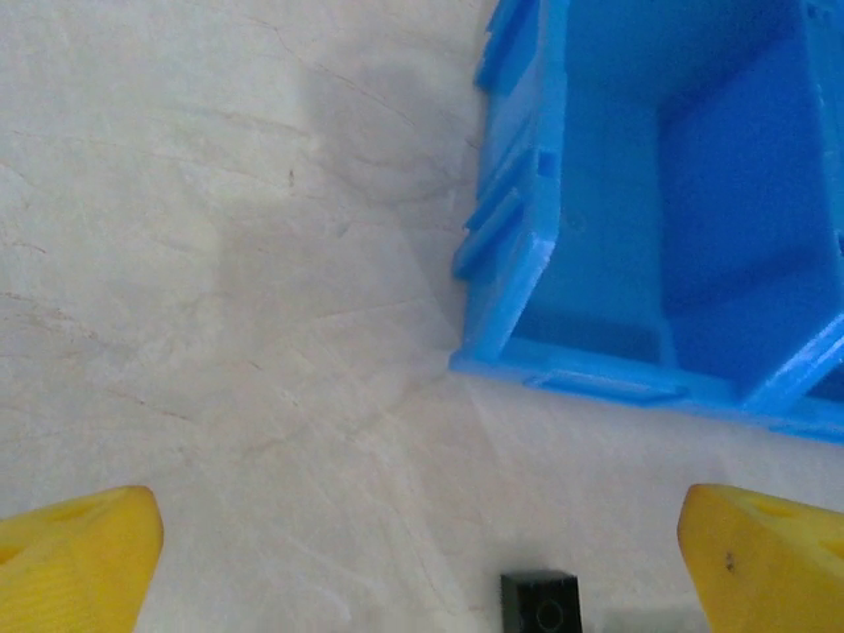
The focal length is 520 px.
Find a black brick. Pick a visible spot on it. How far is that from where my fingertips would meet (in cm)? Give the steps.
Where the fingertips would meet: at (418, 514), depth: about 9.3 cm
Black brick: at (540, 603), depth: about 23.9 cm
Ahead = object depth - fingertip depth = 23.9 - 9.3 = 14.6 cm
Right of the fingertips: about 5.8 cm
Down from the fingertips: about 9.8 cm
Straight-line distance = sqrt(ahead^2 + right^2 + down^2) = sqrt(14.6^2 + 5.8^2 + 9.8^2) = 18.5 cm
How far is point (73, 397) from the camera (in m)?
0.235
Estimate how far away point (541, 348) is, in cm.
24.0
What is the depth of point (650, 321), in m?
0.319
